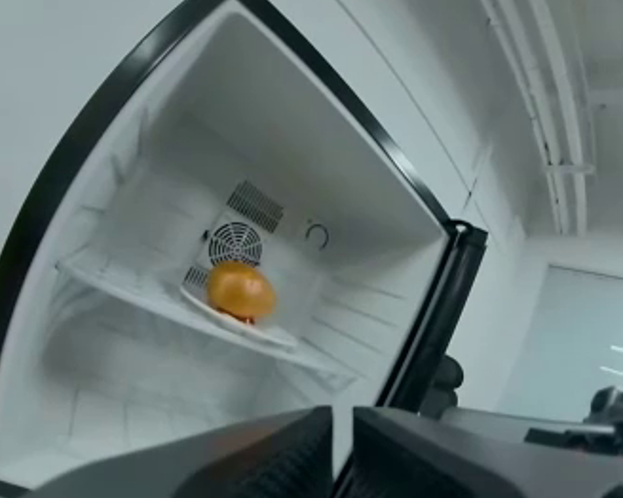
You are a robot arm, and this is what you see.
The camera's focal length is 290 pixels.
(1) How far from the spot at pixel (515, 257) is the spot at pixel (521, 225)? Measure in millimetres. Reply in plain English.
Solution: That's roughly 319 mm.
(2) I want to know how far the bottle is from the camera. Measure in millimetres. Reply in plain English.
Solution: There isn't a bottle in this view.
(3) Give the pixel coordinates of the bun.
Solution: (240, 289)
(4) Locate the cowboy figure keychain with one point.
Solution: I can't see the cowboy figure keychain here.
